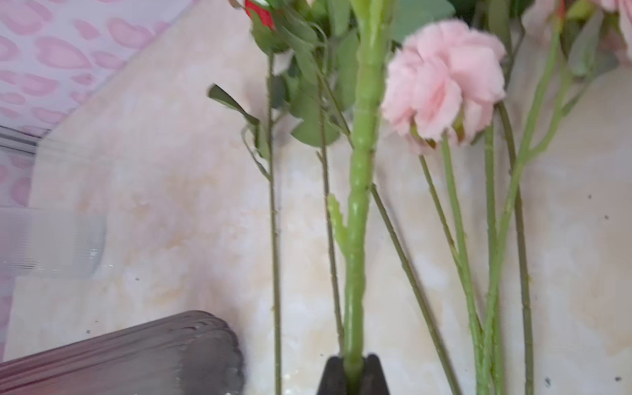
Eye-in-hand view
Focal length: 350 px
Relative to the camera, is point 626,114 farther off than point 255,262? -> no
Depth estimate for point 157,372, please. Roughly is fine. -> The depth is 25cm.
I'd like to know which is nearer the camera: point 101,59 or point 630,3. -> Point 630,3 is closest.
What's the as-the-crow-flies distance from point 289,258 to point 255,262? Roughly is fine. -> They're about 4cm apart.
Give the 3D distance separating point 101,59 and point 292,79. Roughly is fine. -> My estimate is 45cm.
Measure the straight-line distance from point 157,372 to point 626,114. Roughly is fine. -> It comes to 33cm.
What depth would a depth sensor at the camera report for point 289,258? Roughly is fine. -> The depth is 29cm.
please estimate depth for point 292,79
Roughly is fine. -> It's roughly 32cm from the lens.
